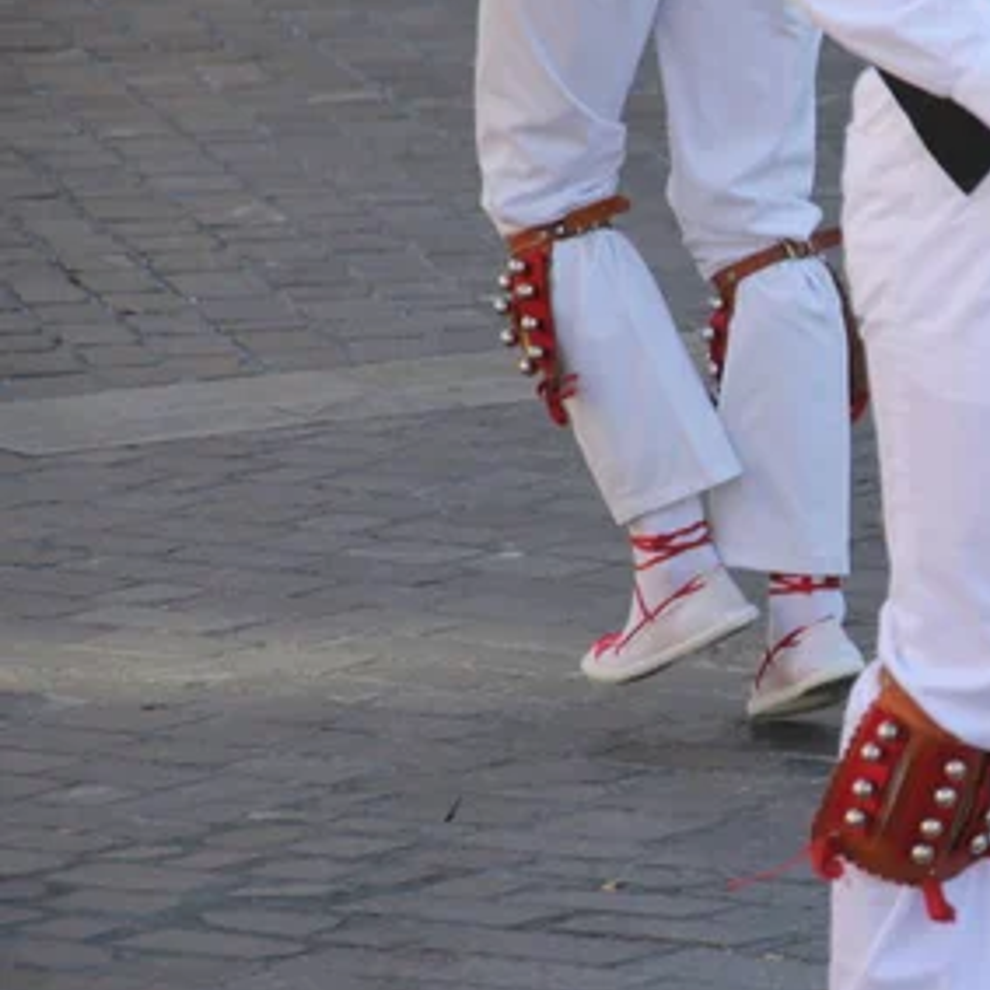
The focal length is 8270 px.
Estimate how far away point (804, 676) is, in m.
12.703
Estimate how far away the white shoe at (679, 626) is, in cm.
1289.1
